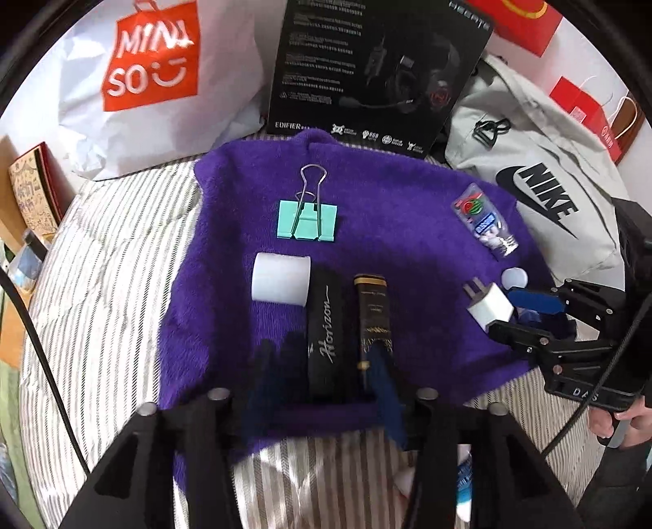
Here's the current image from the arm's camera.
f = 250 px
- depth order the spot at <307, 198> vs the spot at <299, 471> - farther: the spot at <307, 198>
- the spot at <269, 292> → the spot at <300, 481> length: 111mm
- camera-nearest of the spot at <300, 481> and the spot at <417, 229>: the spot at <300, 481>
